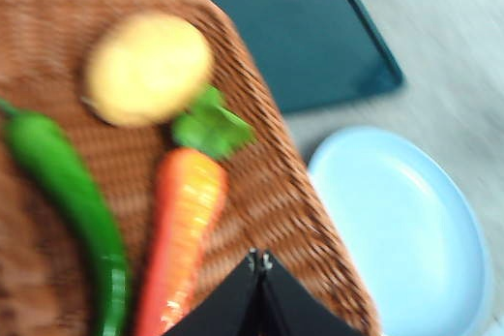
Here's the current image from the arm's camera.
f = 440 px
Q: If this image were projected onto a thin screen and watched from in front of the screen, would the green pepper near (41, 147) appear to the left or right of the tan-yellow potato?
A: left
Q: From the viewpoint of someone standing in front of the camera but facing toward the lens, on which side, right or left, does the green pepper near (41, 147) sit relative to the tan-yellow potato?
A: right
